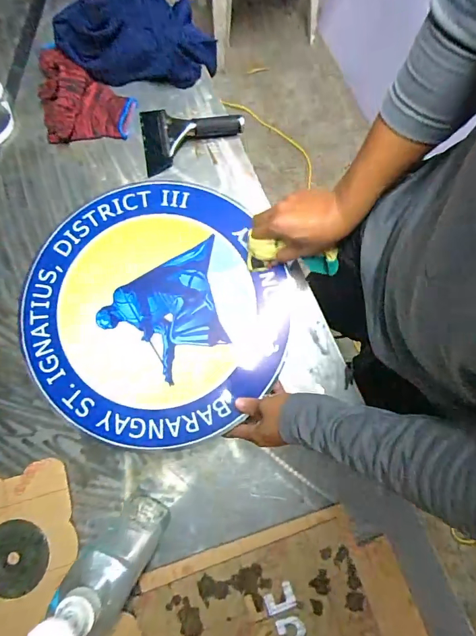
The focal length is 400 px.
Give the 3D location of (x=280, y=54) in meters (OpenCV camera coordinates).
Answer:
(0.176, -1.085, 1.629)

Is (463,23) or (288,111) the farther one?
(288,111)

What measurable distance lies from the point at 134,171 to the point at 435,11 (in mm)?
497

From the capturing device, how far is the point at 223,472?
58.8 centimetres

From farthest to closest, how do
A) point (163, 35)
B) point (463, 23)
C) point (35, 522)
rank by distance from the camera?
point (163, 35)
point (35, 522)
point (463, 23)

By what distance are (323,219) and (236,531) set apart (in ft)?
1.462

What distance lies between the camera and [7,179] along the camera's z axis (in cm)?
68.0

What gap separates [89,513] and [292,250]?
1.559 feet

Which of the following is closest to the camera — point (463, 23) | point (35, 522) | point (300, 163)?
point (463, 23)

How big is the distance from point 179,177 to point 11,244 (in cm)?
30.1

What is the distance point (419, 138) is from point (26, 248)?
59.8 cm

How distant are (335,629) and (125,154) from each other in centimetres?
79.1

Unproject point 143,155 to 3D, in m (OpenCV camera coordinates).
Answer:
(-0.164, -0.280, 0.683)

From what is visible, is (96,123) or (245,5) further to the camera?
(245,5)

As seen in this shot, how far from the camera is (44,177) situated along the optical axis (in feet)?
2.263

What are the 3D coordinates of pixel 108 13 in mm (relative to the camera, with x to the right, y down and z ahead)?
(-214, -500, 651)

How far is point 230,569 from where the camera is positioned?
0.545 m

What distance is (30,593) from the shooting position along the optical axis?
0.548 meters

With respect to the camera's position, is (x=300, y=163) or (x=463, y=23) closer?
(x=463, y=23)

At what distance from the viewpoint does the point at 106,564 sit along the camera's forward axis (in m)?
0.379

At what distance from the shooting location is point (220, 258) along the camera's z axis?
0.822m

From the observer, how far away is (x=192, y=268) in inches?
22.92

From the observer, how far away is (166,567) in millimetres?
550
